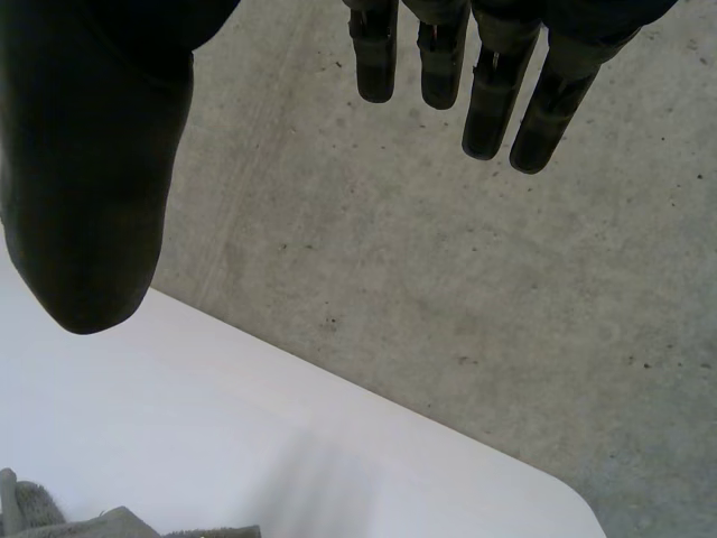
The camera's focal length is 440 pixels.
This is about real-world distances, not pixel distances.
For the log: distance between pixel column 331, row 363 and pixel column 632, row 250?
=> 45.8 cm.
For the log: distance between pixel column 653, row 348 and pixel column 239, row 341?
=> 59.0 cm.
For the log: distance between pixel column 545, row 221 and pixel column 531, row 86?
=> 18.1 cm.
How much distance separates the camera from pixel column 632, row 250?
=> 59.5 cm.
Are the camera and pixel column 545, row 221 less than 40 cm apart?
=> No.
